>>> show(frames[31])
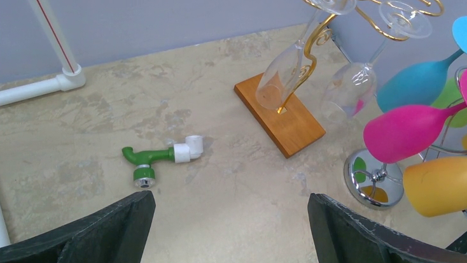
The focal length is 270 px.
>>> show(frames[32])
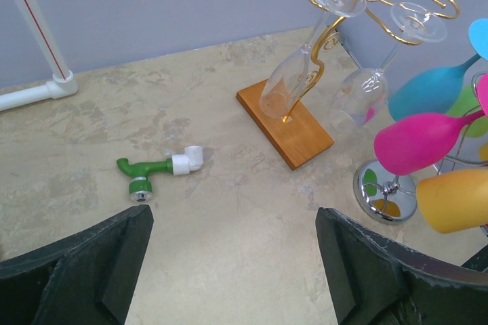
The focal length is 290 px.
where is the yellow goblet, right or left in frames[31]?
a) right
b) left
a

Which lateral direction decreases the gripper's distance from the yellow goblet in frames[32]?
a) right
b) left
a

